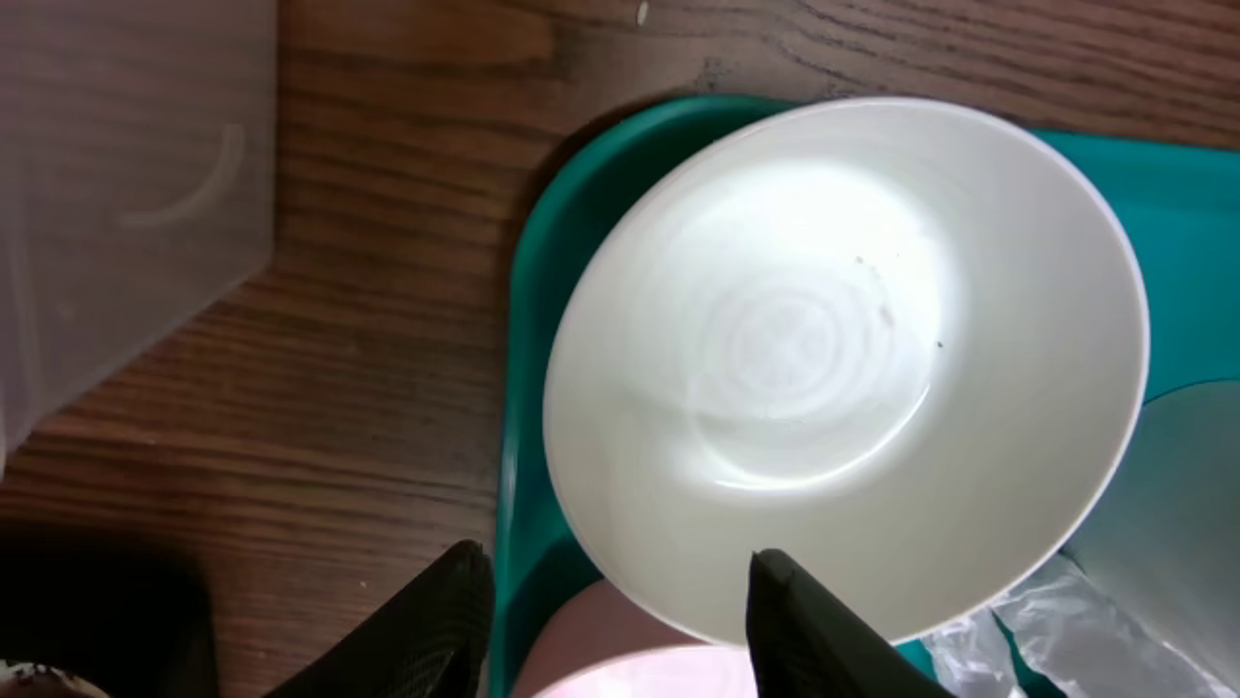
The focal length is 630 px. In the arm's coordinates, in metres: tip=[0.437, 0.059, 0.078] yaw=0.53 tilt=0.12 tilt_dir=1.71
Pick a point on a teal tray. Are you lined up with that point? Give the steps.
Teal tray: at (1169, 185)
Spot straight below the gripper: (608, 431)
Gap right in the image ≈ 0.146 m
Gap up in the image ≈ 0.051 m
Image right, in the arm's axes = (cos(yaw), sin(yaw)) = (cos(0.53), sin(0.53)) = (0.863, 0.506)
Image up, in the arm's axes = (-sin(yaw), cos(yaw)) = (-0.506, 0.863)
Move = gap right * image right + gap up * image up = 0.146 * (0.863, 0.506) + 0.051 * (-0.506, 0.863) = (0.100, 0.118) m
Goal = tip + move = (0.437, 0.059) + (0.100, 0.118) = (0.537, 0.177) m
Length of the move = sqrt(0.100^2 + 0.118^2) = 0.155 m
Lined up (within 0.02 m)? 0.155 >= 0.02, so no
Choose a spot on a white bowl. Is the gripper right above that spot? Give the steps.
White bowl: at (845, 375)
Spot straight below the gripper: (608, 431)
Gap right in the image ≈ 0.063 m
Gap up in the image ≈ 0.004 m
Image right, in the arm's axes = (cos(yaw), sin(yaw)) = (cos(0.53), sin(0.53)) = (0.863, 0.506)
Image up, in the arm's axes = (-sin(yaw), cos(yaw)) = (-0.506, 0.863)
Move = gap right * image right + gap up * image up = 0.063 * (0.863, 0.506) + 0.004 * (-0.506, 0.863) = (0.052, 0.035) m
Goal = tip + move = (0.437, 0.059) + (0.052, 0.035) = (0.489, 0.094) m
Length of the move = sqrt(0.052^2 + 0.035^2) = 0.063 m
Lined up (within 0.02 m)? 0.063 >= 0.02, so no
